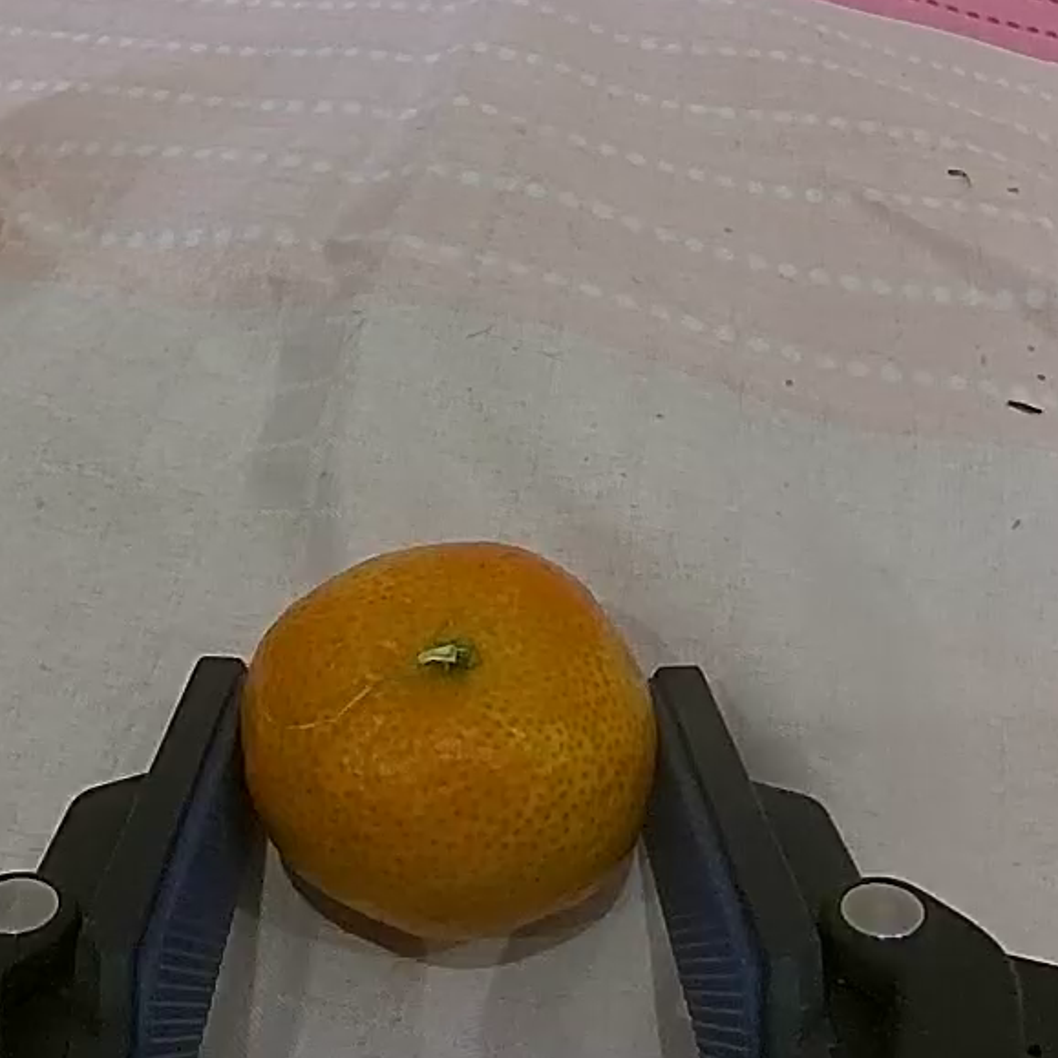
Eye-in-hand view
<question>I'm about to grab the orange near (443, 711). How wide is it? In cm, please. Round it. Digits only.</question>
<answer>4</answer>
